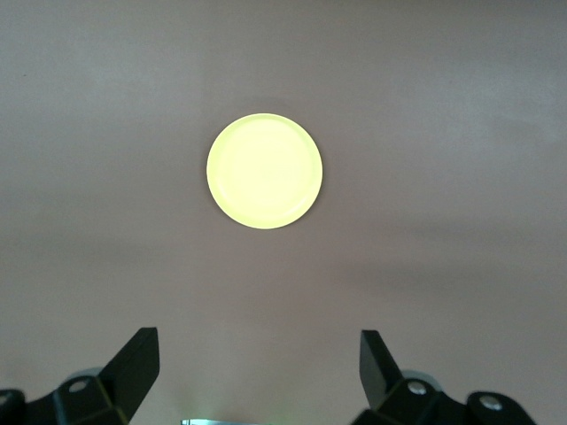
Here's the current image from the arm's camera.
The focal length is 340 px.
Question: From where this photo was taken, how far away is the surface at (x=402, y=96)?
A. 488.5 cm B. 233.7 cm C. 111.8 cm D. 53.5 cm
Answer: D

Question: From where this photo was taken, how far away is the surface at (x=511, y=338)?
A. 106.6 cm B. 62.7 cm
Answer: B

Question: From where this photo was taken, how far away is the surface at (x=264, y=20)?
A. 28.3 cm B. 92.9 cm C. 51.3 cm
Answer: C

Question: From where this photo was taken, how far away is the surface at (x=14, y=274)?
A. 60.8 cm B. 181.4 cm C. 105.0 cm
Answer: A

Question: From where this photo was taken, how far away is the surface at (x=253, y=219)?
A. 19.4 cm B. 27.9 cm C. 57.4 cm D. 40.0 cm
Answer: C

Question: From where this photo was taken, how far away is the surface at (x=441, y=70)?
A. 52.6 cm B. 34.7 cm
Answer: A

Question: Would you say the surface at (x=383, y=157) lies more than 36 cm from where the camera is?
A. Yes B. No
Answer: A

